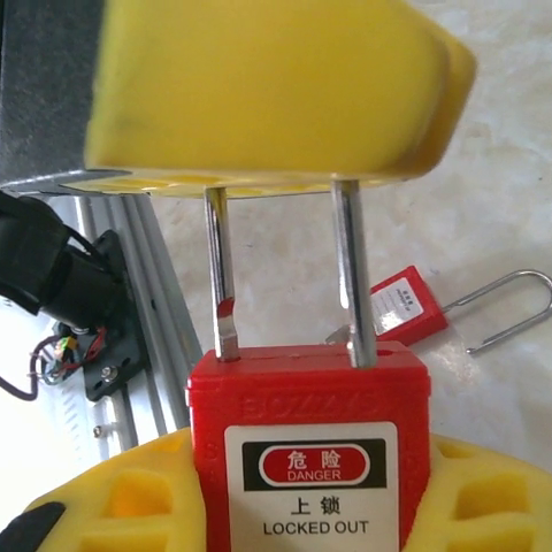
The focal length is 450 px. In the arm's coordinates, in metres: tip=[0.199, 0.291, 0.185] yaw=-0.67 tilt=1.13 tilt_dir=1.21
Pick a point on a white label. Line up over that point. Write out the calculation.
White label: pixel (312, 488)
Where the gripper would land: (278, 451)
Gap right in the image ≈ 0.015 m
Gap up in the image ≈ -0.010 m
Image right, in the arm's axes = (cos(yaw), sin(yaw)) = (cos(-0.67), sin(-0.67)) = (0.784, -0.621)
Image up, in the arm's axes = (-sin(yaw), cos(yaw)) = (0.621, 0.784)
Move = gap right · image right + gap up · image up = 0.015 · (0.784, -0.621) + (-0.010) · (0.621, 0.784) = (0.006, -0.017) m
New position = tip + move = (0.199, 0.291) + (0.006, -0.017) = (0.205, 0.274) m
Length of the move = √(0.006² + (-0.017)²) = 0.018 m
Already lined up (within 0.02 m)? 0.018 < 0.02, so yes
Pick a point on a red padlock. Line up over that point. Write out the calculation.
Red padlock: pixel (312, 431)
Where the gripper would land: (278, 451)
Gap right in the image ≈ 0.018 m
Gap up in the image ≈ -0.002 m
Image right, in the arm's axes = (cos(yaw), sin(yaw)) = (cos(-0.67), sin(-0.67)) = (0.784, -0.621)
Image up, in the arm's axes = (-sin(yaw), cos(yaw)) = (0.621, 0.784)
Move = gap right · image right + gap up · image up = 0.018 · (0.784, -0.621) + (-0.002) · (0.621, 0.784) = (0.013, -0.013) m
New position = tip + move = (0.199, 0.291) + (0.013, -0.013) = (0.212, 0.278) m
Length of the move = √(0.013² + (-0.013)²) = 0.018 m
Already lined up (within 0.02 m)? 0.018 < 0.02, so yes
